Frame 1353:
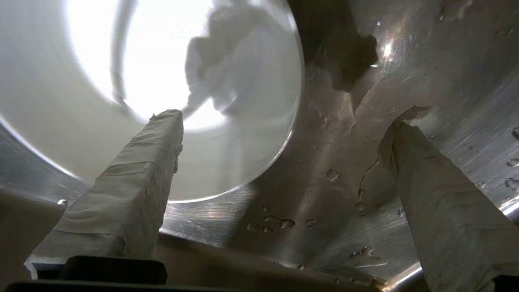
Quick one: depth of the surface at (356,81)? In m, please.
0.150 m
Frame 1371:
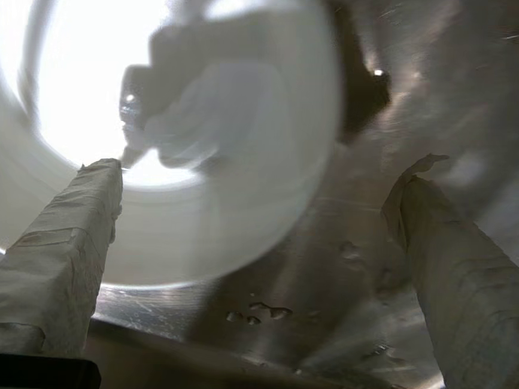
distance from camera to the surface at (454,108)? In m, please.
0.147 m
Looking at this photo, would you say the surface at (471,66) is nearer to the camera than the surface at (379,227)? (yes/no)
yes
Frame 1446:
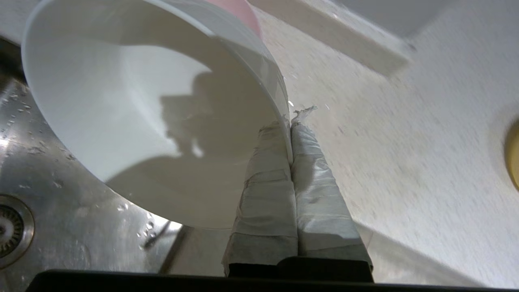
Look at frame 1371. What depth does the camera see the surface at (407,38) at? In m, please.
0.133 m
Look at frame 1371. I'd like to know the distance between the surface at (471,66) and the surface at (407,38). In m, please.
0.024 m
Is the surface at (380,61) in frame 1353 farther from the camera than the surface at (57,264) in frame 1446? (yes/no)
no
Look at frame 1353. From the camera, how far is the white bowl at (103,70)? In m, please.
0.148 m
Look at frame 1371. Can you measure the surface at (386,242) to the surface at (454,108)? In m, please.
0.065 m
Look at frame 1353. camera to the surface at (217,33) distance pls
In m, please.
0.140 m
